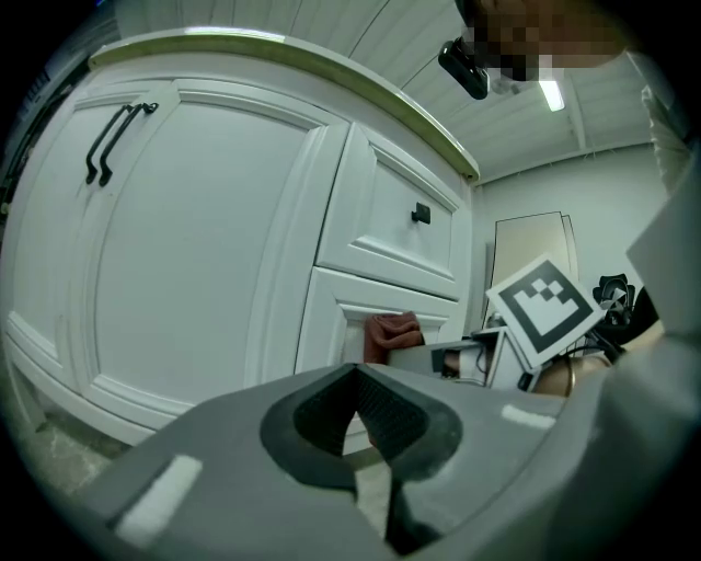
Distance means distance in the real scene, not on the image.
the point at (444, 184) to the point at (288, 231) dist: 31 cm
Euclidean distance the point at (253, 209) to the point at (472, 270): 286 cm
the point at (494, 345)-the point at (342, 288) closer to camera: The point at (494, 345)
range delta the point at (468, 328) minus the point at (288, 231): 192 cm
